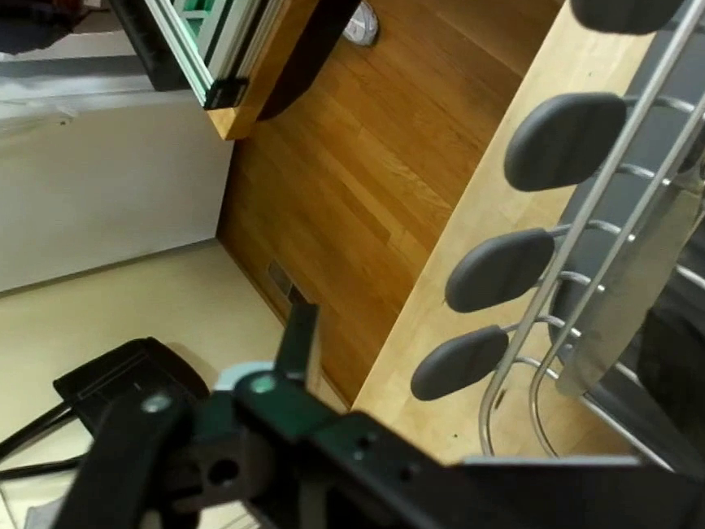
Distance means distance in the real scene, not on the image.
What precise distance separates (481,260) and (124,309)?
226.8 centimetres

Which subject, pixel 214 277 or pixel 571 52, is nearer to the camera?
pixel 571 52

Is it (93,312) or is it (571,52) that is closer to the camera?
(571,52)

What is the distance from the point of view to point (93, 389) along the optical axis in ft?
6.071

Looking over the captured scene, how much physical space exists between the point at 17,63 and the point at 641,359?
2.153 metres

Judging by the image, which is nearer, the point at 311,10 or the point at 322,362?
the point at 311,10

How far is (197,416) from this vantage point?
11.3 cm

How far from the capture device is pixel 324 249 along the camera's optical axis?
2.144 metres

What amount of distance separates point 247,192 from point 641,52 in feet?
7.324

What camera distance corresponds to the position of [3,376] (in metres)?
1.951

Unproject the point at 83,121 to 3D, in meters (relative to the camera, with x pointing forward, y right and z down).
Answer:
(1.890, -0.843, -0.448)

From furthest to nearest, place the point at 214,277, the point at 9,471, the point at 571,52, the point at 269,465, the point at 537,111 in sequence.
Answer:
the point at 214,277, the point at 9,471, the point at 571,52, the point at 537,111, the point at 269,465

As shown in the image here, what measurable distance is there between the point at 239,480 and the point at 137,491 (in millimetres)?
32

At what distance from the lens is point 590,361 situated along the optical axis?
298mm

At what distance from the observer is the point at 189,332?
7.556 ft

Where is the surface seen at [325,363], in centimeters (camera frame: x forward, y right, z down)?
(235.7, -10.5, 39.0)

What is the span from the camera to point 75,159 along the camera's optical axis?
1976 mm

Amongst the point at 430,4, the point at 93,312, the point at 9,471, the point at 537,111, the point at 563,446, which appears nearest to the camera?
the point at 537,111

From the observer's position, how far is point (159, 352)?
6.609 feet

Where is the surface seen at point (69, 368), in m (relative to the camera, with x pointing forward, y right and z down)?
(2.035, -0.951, 0.349)

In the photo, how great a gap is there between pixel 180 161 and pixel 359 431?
2.303 meters

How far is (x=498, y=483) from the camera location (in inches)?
3.54

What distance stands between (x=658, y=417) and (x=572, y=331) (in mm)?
62
